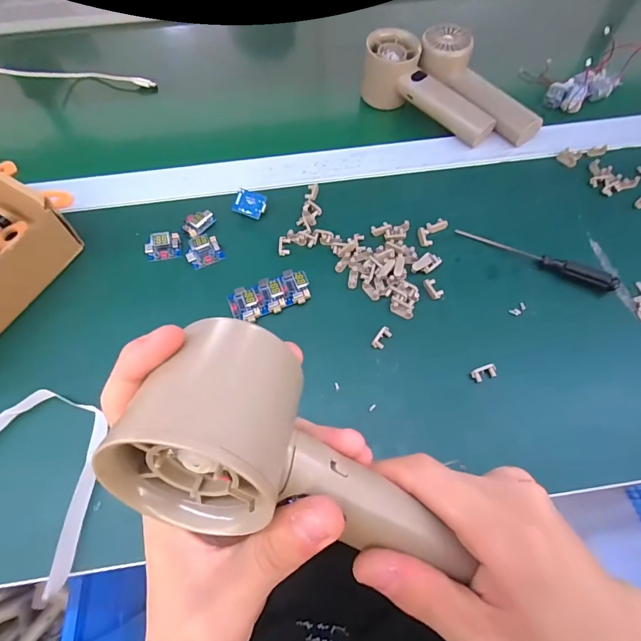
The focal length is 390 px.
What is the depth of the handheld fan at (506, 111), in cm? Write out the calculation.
Edges: (424, 32), (539, 129)
True size ≈ 15.9 cm
Apparent size = √((539 - 424)² + (129 - 32)²) = 150 px
Depth = focal length × true size / apparent size = 390 × 15.9 / 150 = 41.3 cm
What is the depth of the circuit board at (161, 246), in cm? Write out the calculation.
Edges: (144, 246), (181, 246)
True size ≈ 3.3 cm
Apparent size = 181 - 144 = 37 px
Depth = focal length × true size / apparent size = 390 × 3.3 / 37 = 34.8 cm
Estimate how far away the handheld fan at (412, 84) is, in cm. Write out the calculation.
Edges: (363, 67), (495, 120)
True size ≈ 15.0 cm
Apparent size = √((495 - 363)² + (120 - 67)²) = 142 px
Depth = focal length × true size / apparent size = 390 × 15.0 / 142 = 41.2 cm
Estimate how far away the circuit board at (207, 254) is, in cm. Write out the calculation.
Edges: (185, 257), (219, 245)
True size ≈ 3.2 cm
Apparent size = √((219 - 185)² + (257 - 245)²) = 36 px
Depth = focal length × true size / apparent size = 390 × 3.2 / 36 = 34.7 cm
